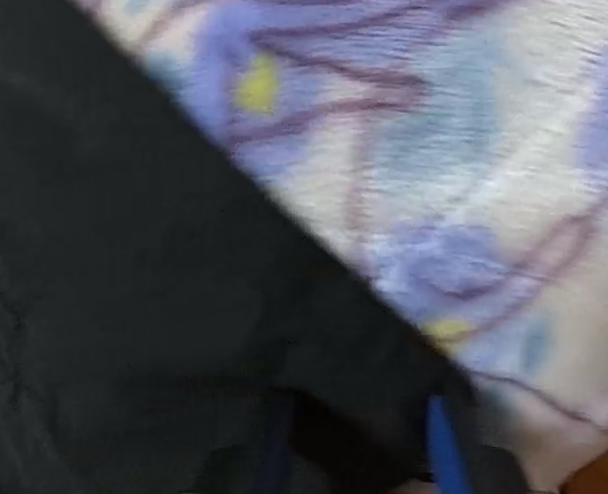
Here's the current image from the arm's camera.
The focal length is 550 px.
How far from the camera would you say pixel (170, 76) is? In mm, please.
about 124 mm

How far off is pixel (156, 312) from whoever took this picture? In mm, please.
about 128 mm

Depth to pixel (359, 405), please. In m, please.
about 0.120 m

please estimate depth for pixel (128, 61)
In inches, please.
about 5.1 in

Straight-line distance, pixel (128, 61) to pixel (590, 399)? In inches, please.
about 5.6 in

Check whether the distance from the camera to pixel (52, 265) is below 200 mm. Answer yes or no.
yes

